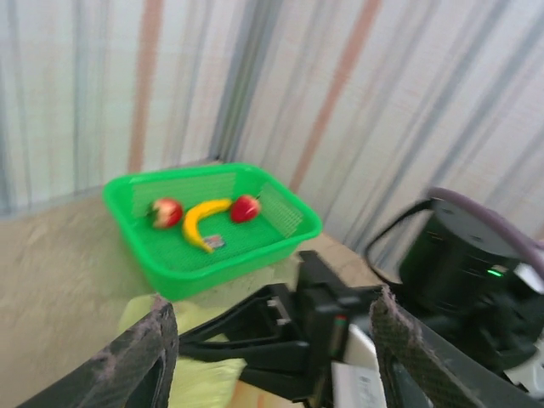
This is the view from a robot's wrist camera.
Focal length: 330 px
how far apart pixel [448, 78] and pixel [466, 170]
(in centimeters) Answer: 19.0
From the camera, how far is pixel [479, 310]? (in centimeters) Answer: 24.7
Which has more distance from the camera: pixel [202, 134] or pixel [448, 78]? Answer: pixel [202, 134]
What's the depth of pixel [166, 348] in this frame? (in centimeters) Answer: 8.7
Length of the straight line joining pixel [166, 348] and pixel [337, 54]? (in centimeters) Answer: 79.5
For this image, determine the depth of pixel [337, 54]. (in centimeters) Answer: 76.2
